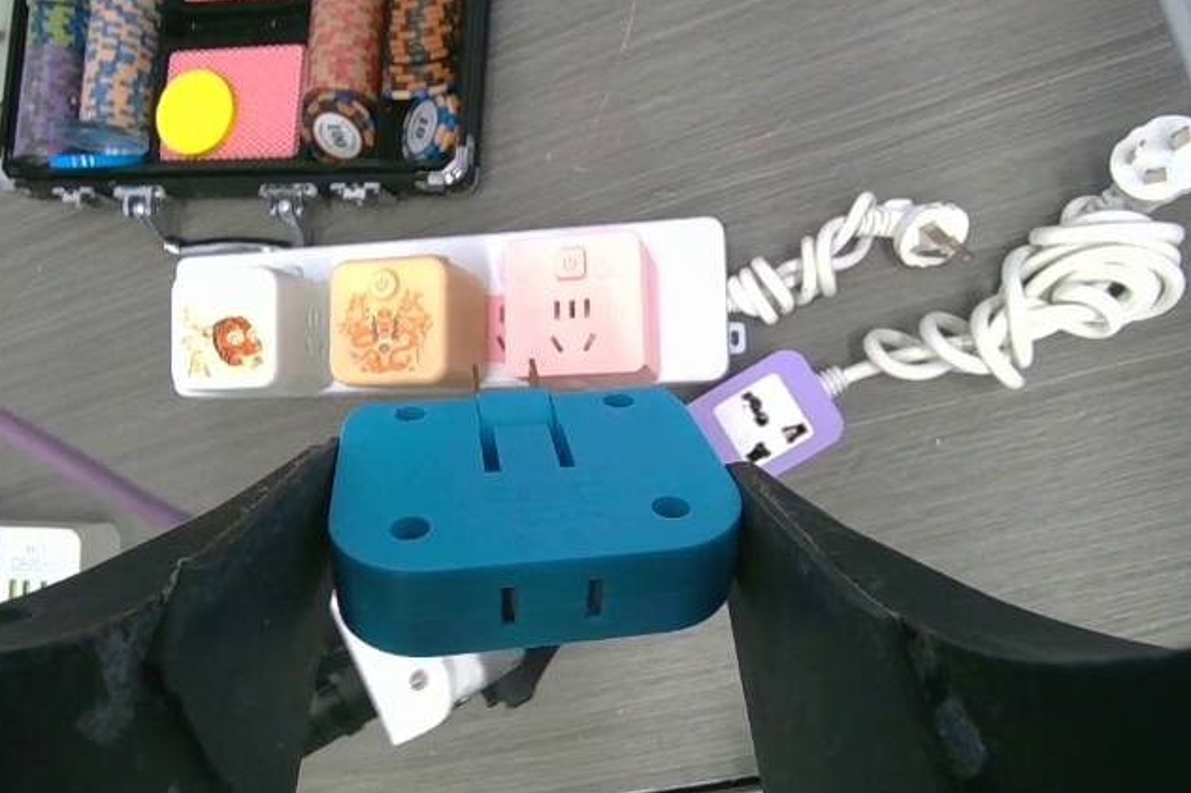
Which horizontal direction in the image must a gripper holding the purple power strip go to deliver it to the blue plug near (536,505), left or right?
Answer: Left.
Suppose the purple power strip and the blue plug were shifted, keeping their distances from the camera, so it looked straight through both. Which would be in front, the purple power strip or the blue plug?
Answer: The blue plug.
False or true: from the camera, it is false that the blue plug is left of the purple power strip?
Answer: False.
Pulled directly away from the camera, would the blue plug lead the way ahead of the purple power strip?
Answer: No.
